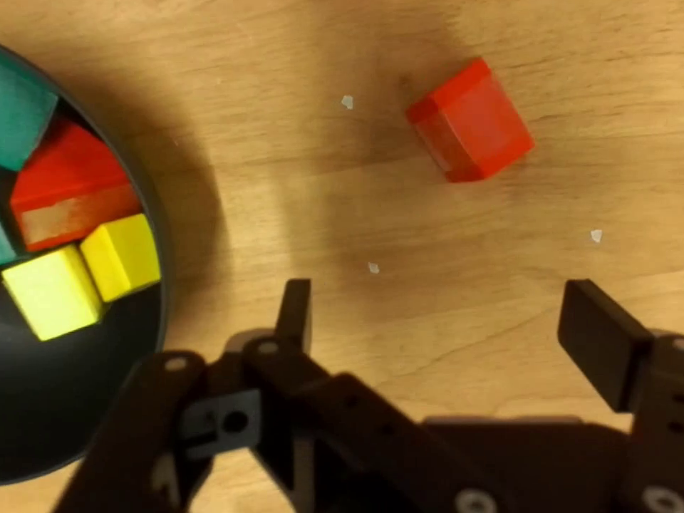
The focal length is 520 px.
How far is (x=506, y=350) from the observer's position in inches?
10.15

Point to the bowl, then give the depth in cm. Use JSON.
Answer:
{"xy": [19, 406], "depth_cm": 23.7}

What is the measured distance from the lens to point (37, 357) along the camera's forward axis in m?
0.25

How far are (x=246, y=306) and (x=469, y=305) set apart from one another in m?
0.11

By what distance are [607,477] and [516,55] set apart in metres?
0.19

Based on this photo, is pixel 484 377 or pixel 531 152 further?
pixel 484 377

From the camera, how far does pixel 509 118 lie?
0.20 metres

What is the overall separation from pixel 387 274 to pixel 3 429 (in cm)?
18.1

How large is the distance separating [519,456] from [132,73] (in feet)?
0.71

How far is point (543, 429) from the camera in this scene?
0.307ft

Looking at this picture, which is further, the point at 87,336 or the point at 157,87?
the point at 87,336

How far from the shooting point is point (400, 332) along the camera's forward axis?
256 millimetres

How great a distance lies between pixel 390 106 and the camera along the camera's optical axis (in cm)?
22.9

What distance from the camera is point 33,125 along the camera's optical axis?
182mm

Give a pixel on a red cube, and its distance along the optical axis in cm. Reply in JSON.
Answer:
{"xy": [472, 124], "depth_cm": 19.7}

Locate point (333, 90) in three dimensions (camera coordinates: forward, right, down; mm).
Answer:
(228, -4, -72)

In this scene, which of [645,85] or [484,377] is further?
[484,377]

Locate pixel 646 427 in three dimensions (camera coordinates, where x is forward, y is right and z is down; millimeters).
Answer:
(84, 49, 28)

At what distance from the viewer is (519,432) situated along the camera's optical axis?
3.65 inches
